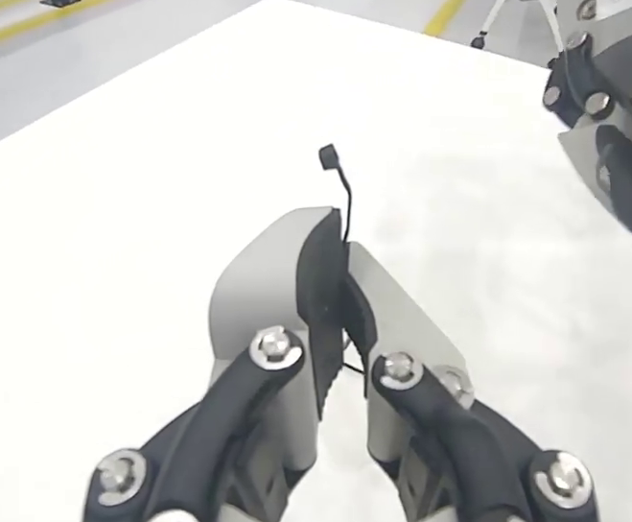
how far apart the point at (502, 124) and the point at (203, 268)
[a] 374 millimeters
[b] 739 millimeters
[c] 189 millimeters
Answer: a
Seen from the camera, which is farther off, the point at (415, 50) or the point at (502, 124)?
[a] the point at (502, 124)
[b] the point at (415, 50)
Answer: b
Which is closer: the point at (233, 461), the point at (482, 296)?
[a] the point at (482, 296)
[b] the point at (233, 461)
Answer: b
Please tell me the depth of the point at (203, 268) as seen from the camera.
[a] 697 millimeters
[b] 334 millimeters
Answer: b
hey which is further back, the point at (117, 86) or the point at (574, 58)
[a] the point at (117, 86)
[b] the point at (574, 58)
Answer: a
